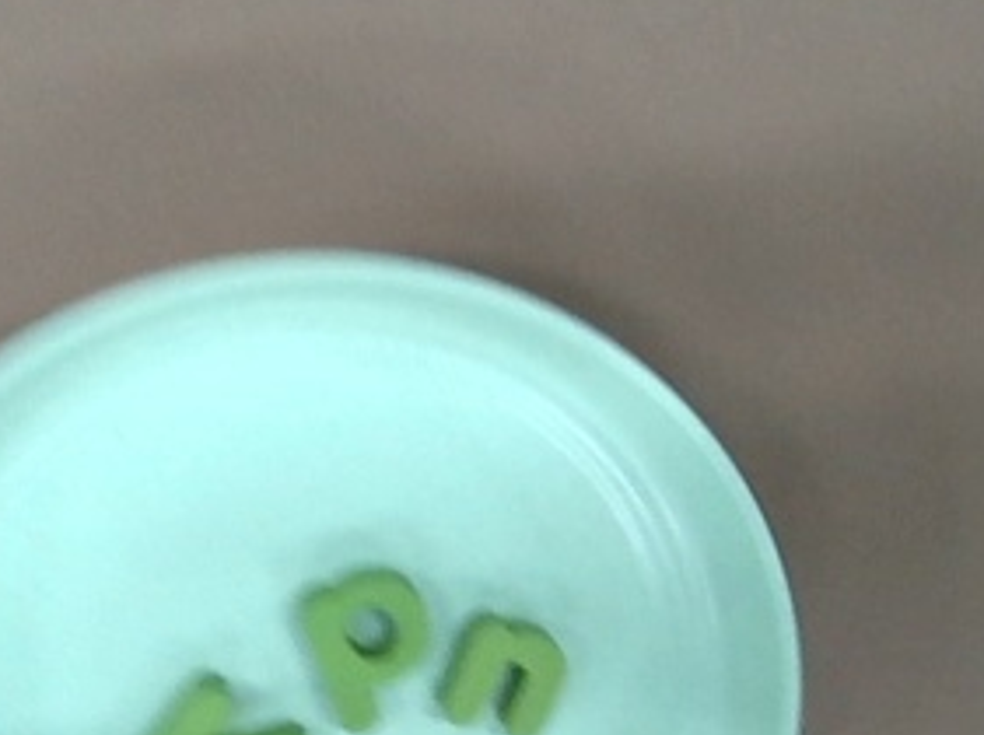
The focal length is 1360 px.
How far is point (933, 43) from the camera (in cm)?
26.2
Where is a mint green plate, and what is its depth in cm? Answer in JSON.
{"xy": [106, 512], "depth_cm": 26.6}
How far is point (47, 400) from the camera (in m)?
0.248
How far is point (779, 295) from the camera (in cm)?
27.5
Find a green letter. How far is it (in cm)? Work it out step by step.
Location: (362, 624)
Opposite edges: (321, 668), (428, 625)
Span in pixels = √((428 − 321)² + (668 − 625)²) = 115 px
True span ≈ 2.4 cm
Depth = focal length × true span / span in pixels = 1360 × 2.4 / 115 = 28.4 cm
